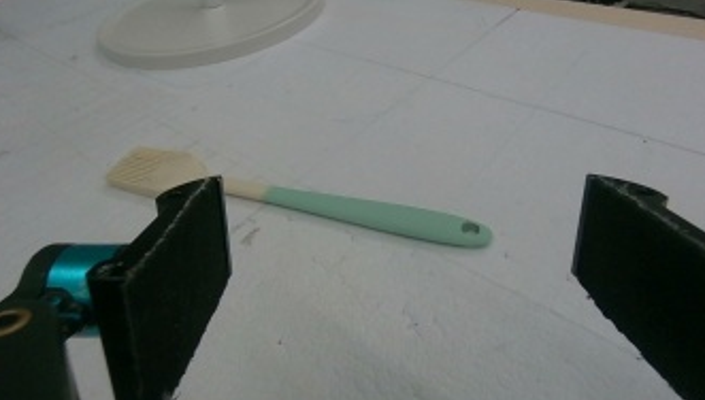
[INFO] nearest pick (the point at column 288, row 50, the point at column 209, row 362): point at column 209, row 362
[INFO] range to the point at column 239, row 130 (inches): 11
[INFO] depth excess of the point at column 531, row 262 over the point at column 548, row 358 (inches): 1
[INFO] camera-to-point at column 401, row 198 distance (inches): 9
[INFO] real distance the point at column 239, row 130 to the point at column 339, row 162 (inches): 3
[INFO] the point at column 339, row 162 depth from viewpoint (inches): 10
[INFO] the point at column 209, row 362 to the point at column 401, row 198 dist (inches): 4
